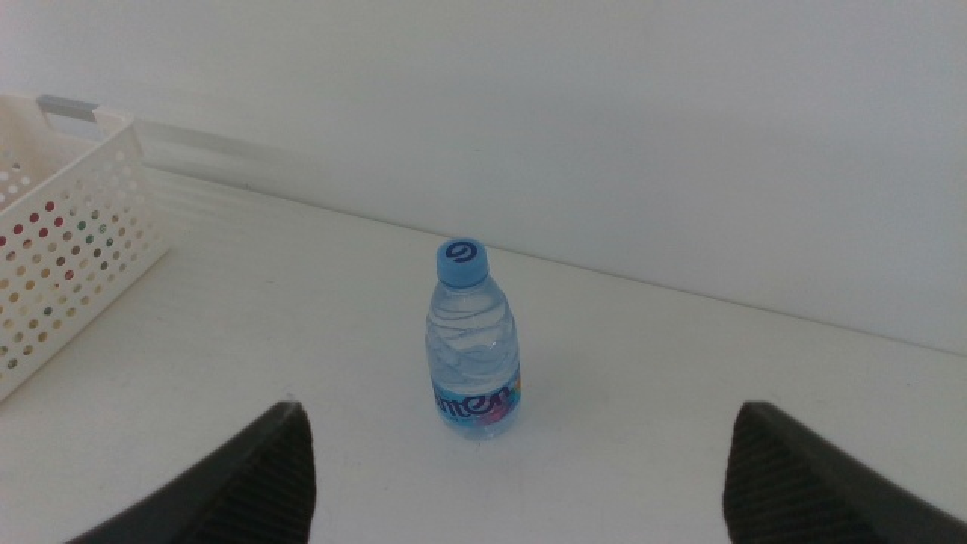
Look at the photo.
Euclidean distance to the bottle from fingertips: 12.5 inches
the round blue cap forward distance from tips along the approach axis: 11.1 inches
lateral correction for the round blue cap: left
